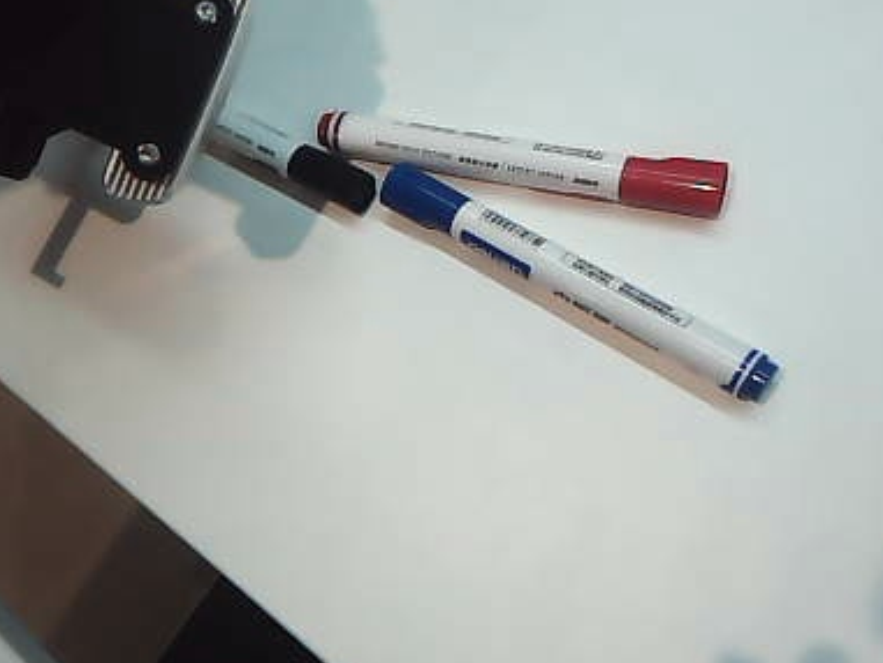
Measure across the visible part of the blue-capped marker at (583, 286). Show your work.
True size ≈ 14.4 cm
Endpoints: (386, 182), (773, 387)
Size in pixels = sqrt((773 - 386)^2 + (387 - 182)^2) = 438 px
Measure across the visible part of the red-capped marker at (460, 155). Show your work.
True size ≈ 14.2 cm
Endpoints: (318, 137), (723, 190)
Size in pixels = sqrt((723 - 318)^2 + (190 - 137)^2) = 408 px
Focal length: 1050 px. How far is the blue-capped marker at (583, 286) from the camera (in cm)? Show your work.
Depth = focal length * true size / size in pixels = 1050 * 14.4 / 438 = 34.5 cm
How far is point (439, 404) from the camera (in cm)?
36.1
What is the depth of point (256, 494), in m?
0.378
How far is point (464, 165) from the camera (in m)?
0.367
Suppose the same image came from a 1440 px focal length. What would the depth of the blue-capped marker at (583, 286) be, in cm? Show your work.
Depth = focal length * true size / size in pixels = 1440 * 14.4 / 438 = 47.3 cm
